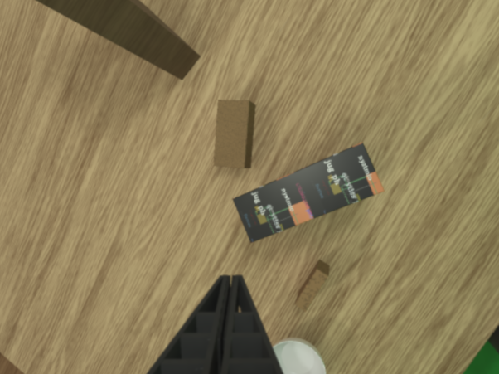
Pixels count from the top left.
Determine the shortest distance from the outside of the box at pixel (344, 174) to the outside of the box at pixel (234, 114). 3.5 cm.
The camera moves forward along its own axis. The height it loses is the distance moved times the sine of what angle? 73°.
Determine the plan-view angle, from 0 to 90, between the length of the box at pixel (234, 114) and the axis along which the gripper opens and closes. 85°.
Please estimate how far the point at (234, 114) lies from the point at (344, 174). 18.6 cm.
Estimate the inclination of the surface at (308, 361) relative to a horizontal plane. 0°.
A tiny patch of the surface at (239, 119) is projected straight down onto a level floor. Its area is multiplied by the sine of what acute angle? 90°.
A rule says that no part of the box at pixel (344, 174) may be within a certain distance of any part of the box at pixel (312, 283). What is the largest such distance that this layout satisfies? 7.0 cm.
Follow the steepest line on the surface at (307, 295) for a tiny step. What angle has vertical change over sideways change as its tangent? 0°.
